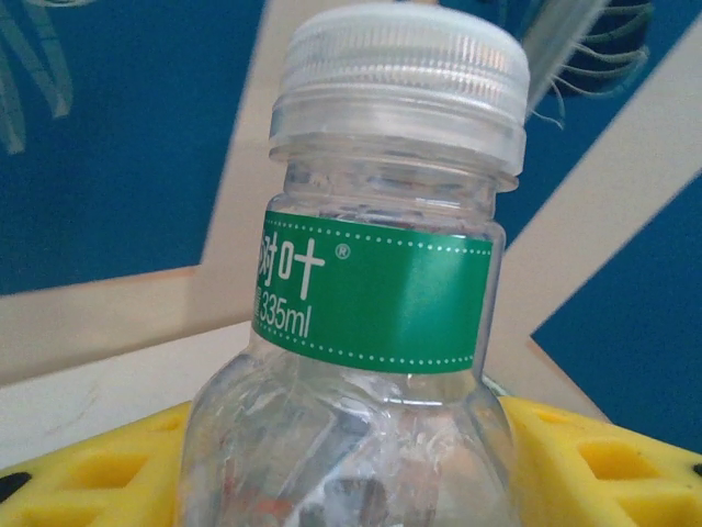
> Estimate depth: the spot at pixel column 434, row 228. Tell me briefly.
Roughly 0.079 metres from the viewpoint.
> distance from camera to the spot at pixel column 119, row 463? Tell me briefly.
It's about 0.068 metres away.
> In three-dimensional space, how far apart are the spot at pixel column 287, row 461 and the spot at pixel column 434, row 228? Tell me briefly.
About 0.047 metres.
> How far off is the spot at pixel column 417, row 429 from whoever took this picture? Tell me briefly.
It's about 0.071 metres away.
